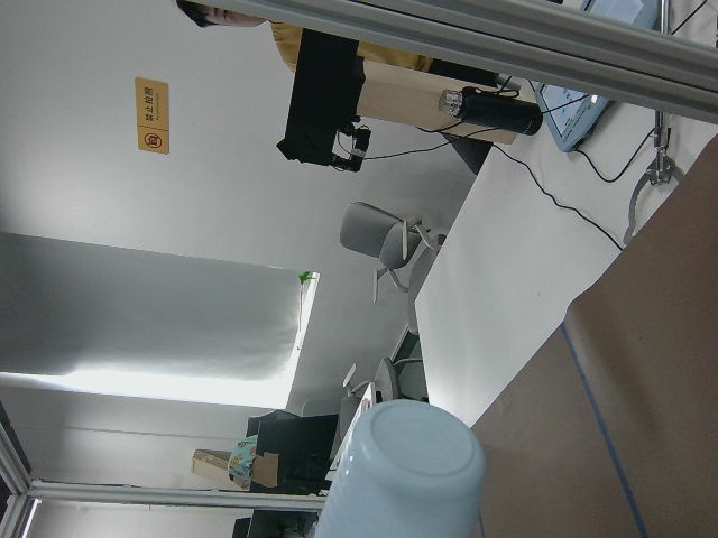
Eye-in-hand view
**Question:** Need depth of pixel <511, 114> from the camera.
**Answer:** Around 1.131 metres.

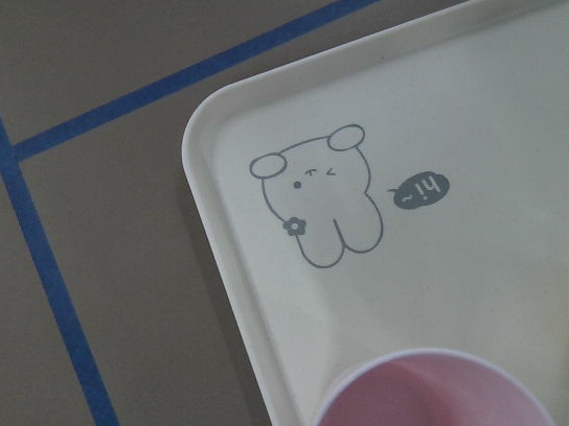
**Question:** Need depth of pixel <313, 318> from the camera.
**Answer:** Around 0.225 metres.

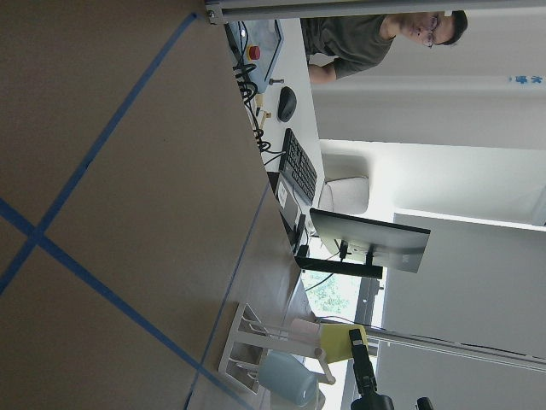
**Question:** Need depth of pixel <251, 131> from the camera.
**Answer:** Around 0.737 metres.

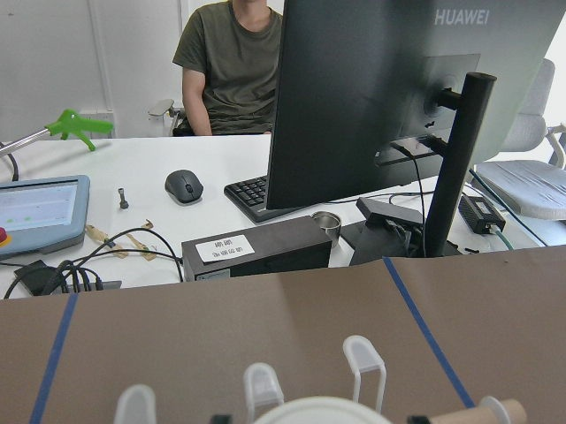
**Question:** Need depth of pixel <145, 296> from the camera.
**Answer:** Around 0.486 metres.

